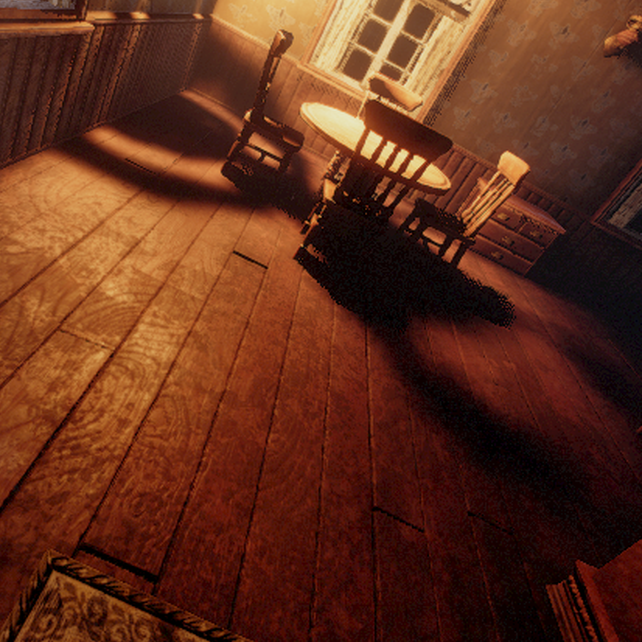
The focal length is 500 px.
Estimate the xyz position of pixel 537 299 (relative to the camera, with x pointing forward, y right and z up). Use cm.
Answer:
(556, 231, 27)

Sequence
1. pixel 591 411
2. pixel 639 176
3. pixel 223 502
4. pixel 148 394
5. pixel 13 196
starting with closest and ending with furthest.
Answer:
pixel 223 502 < pixel 148 394 < pixel 13 196 < pixel 591 411 < pixel 639 176

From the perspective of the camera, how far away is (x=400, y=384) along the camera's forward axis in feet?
9.68

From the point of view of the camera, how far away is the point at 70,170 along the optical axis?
2.96m

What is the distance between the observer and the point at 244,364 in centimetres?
241

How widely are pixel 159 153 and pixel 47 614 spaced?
3276 millimetres

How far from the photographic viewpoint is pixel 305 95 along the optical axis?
557 centimetres

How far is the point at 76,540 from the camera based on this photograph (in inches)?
58.3

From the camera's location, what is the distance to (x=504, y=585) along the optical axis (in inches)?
86.7

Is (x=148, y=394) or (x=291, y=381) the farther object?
(x=291, y=381)

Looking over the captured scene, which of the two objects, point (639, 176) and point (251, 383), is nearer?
point (251, 383)

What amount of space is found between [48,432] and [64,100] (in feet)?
7.46

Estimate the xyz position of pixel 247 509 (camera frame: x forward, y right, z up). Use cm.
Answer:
(185, -27, -66)

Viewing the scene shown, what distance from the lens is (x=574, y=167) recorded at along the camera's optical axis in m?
5.93

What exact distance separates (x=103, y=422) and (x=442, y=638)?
54.8 inches

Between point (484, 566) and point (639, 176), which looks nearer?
point (484, 566)

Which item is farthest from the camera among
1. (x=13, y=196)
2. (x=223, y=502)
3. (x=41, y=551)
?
(x=13, y=196)

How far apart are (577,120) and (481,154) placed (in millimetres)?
1073

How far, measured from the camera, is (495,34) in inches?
204

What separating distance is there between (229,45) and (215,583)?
5461 mm

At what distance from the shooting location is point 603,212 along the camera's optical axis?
6.12 metres

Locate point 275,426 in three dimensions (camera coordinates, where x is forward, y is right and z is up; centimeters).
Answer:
(221, -20, -45)

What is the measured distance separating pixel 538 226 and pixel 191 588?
17.4 ft
